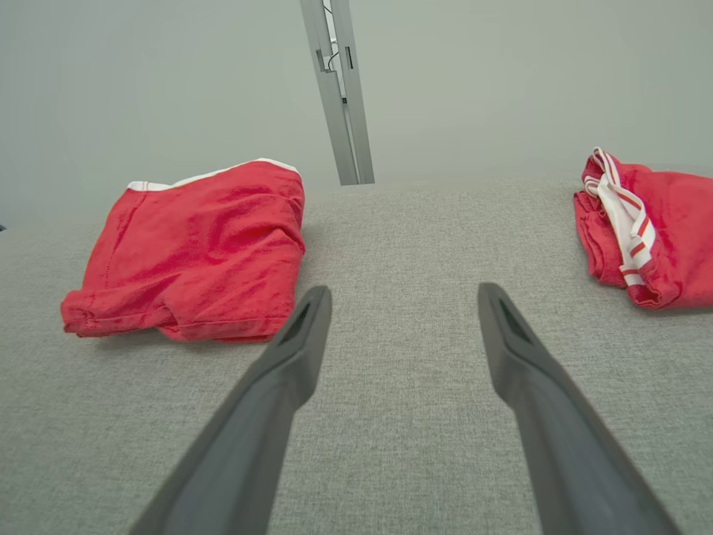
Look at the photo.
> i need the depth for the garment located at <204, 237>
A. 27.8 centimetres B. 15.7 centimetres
A
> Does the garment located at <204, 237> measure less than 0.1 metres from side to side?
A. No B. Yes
A
